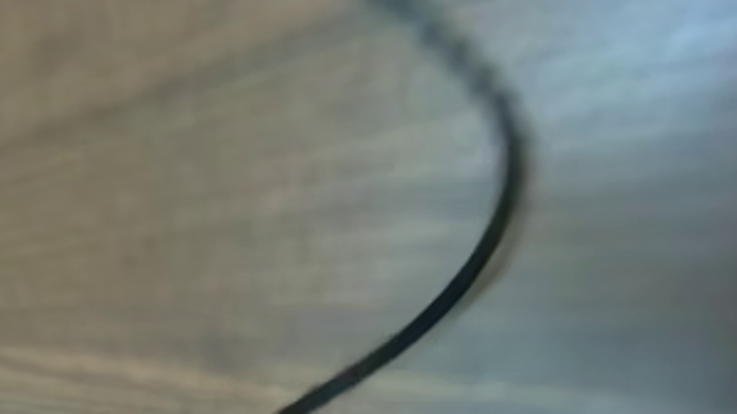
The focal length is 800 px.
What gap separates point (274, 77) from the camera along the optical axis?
0.250m

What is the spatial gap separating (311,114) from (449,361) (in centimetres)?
8.4

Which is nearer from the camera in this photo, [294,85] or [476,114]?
[476,114]

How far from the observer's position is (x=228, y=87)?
25.7 cm

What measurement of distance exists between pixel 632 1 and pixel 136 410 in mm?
211

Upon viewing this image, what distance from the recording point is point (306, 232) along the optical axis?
9.92 inches

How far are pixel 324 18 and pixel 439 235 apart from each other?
72 millimetres

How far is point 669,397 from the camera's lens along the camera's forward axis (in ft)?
0.711

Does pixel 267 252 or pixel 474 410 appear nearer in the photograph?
pixel 474 410

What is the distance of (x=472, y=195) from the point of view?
0.230 m

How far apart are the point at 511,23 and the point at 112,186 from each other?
0.482 feet

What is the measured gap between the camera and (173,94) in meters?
0.265

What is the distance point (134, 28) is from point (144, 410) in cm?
13.9

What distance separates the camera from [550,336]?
0.743 feet

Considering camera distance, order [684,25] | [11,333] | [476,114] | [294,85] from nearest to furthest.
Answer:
[684,25] → [476,114] → [294,85] → [11,333]

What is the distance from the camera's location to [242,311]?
0.265 metres

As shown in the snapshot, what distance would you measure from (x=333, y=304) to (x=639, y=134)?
98 mm

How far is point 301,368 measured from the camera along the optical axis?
0.258 metres

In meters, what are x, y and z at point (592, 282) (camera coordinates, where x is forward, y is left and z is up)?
(0.220, -0.057, -0.020)

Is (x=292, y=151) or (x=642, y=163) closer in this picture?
(x=642, y=163)

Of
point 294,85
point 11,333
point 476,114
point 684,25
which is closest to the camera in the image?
point 684,25

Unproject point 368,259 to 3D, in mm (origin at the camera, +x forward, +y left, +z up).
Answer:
(245, 1, -16)

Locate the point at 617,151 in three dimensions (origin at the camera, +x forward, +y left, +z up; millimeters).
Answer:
(215, -61, 13)
